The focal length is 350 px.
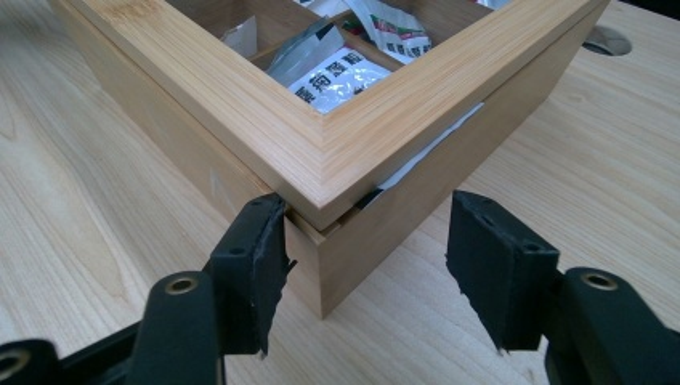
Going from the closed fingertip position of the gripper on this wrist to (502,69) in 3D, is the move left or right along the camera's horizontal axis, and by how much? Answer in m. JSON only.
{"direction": "right", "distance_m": 0.042}

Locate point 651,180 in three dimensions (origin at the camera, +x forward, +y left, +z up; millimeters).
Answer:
(211, -190, 7)

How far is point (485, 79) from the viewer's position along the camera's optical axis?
0.352 feet

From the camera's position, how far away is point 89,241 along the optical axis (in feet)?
0.577

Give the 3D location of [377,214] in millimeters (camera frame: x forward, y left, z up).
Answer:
(101, -11, -6)

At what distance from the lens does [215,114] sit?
0.283 ft

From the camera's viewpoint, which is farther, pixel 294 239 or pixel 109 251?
pixel 109 251

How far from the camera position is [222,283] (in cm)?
6.7

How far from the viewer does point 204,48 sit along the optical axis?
10.1cm

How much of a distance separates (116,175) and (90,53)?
71 mm

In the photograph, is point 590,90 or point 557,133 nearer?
point 557,133

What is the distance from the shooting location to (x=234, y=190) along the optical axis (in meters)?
0.121

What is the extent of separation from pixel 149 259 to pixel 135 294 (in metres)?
0.018

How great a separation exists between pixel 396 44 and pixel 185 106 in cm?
11.3

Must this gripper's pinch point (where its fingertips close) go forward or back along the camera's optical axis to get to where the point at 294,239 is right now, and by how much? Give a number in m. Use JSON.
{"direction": "back", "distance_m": 0.019}

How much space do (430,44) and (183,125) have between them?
5.71 inches

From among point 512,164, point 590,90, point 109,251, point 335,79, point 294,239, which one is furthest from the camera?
point 590,90

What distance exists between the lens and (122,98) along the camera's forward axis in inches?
8.07

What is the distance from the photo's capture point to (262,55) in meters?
0.143

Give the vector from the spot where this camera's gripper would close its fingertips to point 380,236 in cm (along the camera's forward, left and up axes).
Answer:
(2.1, -0.7, -1.0)

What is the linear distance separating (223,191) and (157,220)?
6.4cm

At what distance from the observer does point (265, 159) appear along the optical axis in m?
0.083

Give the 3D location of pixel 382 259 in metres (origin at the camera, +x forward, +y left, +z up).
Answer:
(0.170, -0.021, -0.033)

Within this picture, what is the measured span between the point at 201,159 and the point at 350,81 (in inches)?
2.64

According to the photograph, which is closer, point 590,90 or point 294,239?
point 294,239

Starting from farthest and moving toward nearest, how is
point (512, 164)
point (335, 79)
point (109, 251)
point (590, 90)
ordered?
point (590, 90) > point (512, 164) > point (109, 251) > point (335, 79)

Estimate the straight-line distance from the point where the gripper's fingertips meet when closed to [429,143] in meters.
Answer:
0.030
